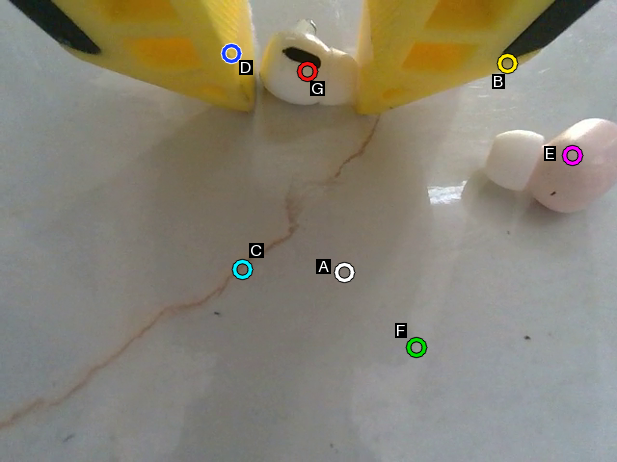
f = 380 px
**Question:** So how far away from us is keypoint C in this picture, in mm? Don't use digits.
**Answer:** Sixty-six millimetres

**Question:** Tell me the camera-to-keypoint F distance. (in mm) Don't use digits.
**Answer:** Sixty millimetres

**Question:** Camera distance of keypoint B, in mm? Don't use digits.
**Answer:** Sixty-seven millimetres

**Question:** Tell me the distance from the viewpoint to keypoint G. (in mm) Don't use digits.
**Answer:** Eighty-one millimetres

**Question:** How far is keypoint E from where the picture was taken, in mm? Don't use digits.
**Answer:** Seventy-one millimetres

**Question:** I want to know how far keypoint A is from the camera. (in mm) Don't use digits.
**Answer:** Sixty-seven millimetres

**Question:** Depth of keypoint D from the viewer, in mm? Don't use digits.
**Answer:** Seventy millimetres

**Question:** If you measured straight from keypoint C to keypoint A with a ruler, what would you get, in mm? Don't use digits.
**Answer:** Eighteen millimetres

